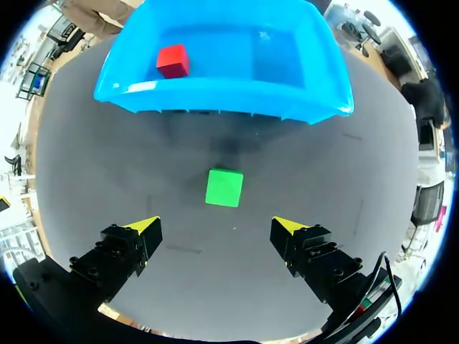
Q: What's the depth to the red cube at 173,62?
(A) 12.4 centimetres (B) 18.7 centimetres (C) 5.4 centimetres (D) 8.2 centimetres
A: (A)
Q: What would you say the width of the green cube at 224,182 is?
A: 2.9 centimetres
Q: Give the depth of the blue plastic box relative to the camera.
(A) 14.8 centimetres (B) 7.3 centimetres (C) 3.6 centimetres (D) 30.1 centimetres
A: (A)
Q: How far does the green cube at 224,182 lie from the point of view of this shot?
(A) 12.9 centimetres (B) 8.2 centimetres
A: (A)
